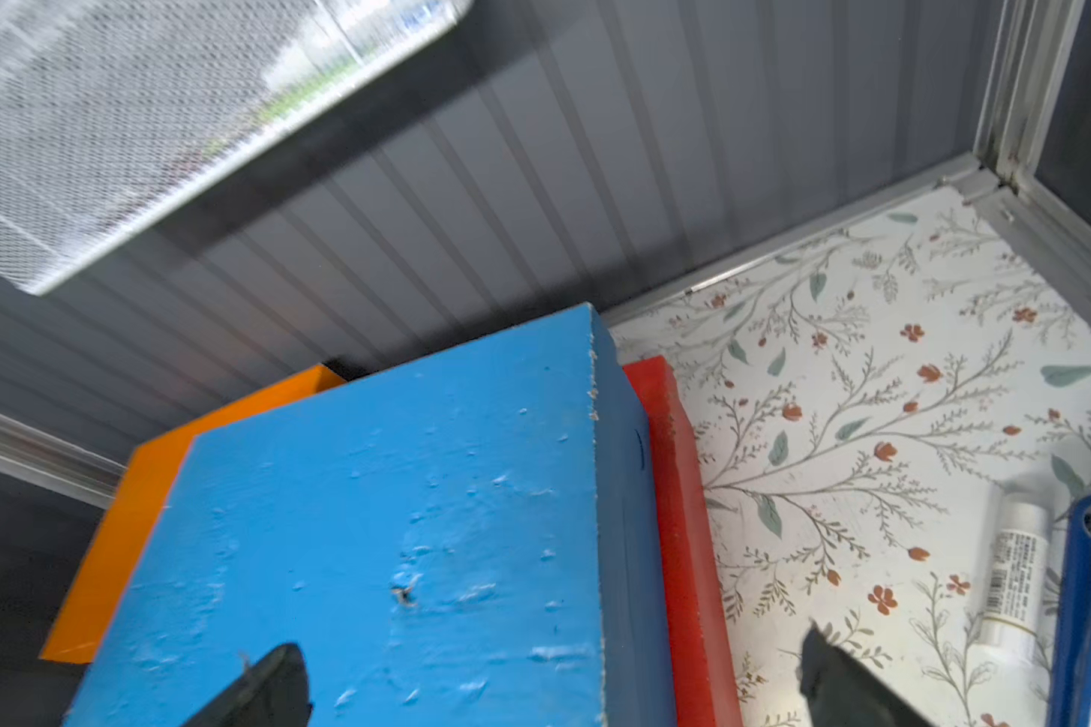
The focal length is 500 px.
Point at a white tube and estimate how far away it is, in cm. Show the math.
Pixel: (1023, 524)
Opposite edges: (1003, 658), (1032, 502)
Apparent span = √((1032 − 1003)² + (658 − 502)²) = 159 px
Physical span ≈ 9.3 cm
Depth = focal length × physical span ÷ apparent span = 500 × 9.3 ÷ 159 = 29.2 cm
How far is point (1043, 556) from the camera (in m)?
0.309
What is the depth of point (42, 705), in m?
0.631
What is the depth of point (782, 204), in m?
0.545
